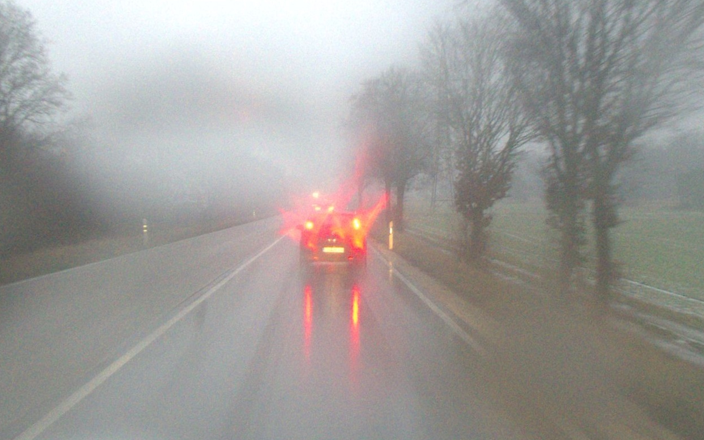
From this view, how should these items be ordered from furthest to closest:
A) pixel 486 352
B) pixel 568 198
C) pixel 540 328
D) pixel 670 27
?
1. pixel 568 198
2. pixel 670 27
3. pixel 540 328
4. pixel 486 352

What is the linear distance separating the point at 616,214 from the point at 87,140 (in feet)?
189

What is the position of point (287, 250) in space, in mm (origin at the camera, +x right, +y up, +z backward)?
(-1499, -669, -21354)

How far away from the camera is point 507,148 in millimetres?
34407

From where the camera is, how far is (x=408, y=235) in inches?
1343

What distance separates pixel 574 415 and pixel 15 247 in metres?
26.7

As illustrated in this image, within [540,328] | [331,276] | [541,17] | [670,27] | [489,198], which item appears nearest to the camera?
[540,328]

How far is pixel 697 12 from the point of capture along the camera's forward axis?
60.8ft

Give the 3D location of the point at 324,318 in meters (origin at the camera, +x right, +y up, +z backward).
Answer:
(-0.64, -2.18, -21.34)

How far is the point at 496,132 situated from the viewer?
35095 millimetres

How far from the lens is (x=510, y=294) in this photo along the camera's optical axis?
1711cm

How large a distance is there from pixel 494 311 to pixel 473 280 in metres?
5.30

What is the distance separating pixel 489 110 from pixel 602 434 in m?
27.4

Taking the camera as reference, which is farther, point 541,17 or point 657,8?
point 541,17

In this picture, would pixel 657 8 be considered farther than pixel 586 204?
No

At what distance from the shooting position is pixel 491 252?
35.4 m

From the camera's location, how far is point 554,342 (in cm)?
1076

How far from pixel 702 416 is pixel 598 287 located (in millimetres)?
13907

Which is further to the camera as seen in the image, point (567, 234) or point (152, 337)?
point (567, 234)

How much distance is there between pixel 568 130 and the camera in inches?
897

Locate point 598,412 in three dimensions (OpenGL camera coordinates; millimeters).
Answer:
(1965, -1458, -7350)

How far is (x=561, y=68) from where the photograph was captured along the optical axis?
64.8 feet

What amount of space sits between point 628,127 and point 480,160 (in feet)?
45.8
